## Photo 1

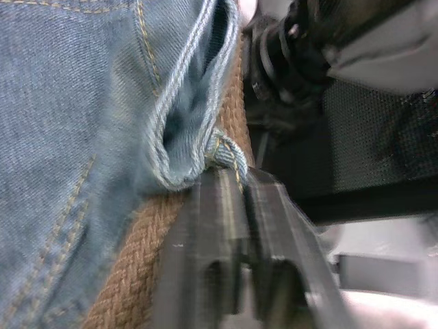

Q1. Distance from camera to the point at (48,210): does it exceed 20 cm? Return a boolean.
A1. False

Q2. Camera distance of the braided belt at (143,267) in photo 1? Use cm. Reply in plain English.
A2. The braided belt at (143,267) in photo 1 has a depth from the camera of 7.4 cm.

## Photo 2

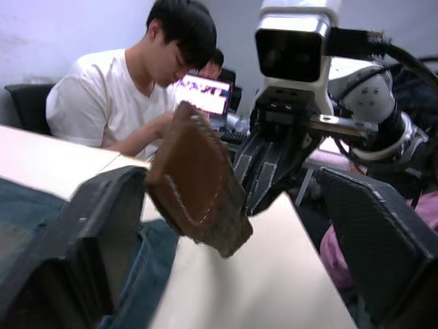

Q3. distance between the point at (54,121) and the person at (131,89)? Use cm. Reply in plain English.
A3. As the crow flies, the point at (54,121) to the person at (131,89) is 23.4 cm.

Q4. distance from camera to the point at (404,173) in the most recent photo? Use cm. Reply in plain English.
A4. The camera is separated from the point at (404,173) in the most recent photo by 30.7 cm.

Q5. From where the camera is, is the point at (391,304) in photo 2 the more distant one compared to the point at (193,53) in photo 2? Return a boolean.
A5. False

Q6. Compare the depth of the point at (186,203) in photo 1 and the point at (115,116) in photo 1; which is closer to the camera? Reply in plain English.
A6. Of the point at (115,116) in photo 1 and the point at (186,203) in photo 1, the one nearer the lens is the point at (186,203) in photo 1.

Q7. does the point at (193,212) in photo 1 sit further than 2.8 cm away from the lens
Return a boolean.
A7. True

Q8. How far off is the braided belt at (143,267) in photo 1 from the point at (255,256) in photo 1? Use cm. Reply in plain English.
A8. Going straight from the point at (255,256) in photo 1 to the braided belt at (143,267) in photo 1 covers 3.2 cm.

